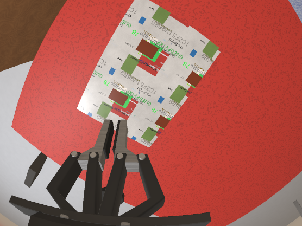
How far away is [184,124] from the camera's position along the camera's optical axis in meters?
0.404

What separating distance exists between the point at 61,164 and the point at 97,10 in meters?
0.454

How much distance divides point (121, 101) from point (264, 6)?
0.409m

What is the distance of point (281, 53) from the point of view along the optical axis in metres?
0.316

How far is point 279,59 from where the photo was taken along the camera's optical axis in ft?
1.059

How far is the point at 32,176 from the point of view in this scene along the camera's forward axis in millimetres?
1096

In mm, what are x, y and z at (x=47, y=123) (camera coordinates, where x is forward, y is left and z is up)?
(408, 290, -32)

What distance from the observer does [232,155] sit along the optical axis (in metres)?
0.450

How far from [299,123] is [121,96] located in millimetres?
566

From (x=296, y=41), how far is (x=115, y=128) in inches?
21.05

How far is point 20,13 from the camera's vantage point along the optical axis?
41.2 cm

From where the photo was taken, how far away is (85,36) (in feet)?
1.024

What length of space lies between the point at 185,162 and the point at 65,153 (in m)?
0.355

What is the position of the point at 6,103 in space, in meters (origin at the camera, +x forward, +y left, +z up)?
(1.061, 1.224, 0.067)

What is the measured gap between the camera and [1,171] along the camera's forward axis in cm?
147.9

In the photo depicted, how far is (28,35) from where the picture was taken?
553 millimetres

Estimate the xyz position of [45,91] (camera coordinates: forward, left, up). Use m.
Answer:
(0.367, 0.268, 0.052)
